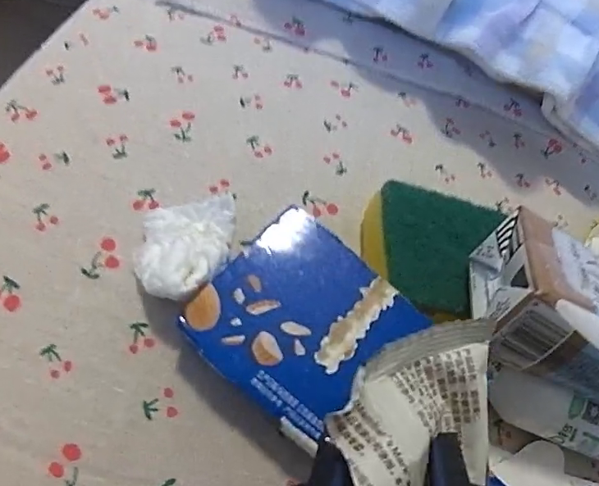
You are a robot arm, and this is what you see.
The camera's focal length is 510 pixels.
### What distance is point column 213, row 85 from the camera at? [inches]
9.9in.

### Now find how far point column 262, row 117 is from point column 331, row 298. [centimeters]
12.0cm.

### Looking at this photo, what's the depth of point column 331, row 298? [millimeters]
164mm.

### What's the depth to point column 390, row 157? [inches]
10.3in.

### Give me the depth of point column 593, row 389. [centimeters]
15.4cm.

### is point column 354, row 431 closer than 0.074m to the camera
Nope.

